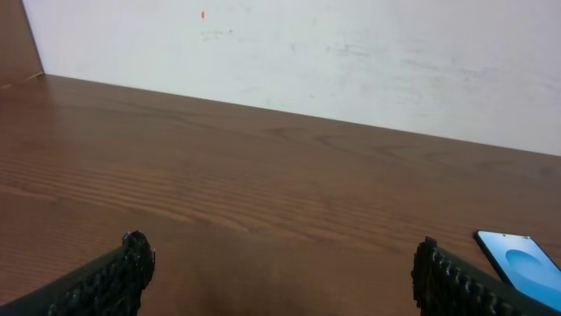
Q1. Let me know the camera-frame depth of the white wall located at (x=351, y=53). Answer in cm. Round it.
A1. About 55 cm

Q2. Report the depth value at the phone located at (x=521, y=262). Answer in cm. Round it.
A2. About 33 cm

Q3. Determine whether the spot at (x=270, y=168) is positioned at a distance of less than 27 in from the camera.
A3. Yes

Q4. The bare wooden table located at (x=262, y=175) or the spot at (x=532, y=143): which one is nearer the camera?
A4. The bare wooden table located at (x=262, y=175)

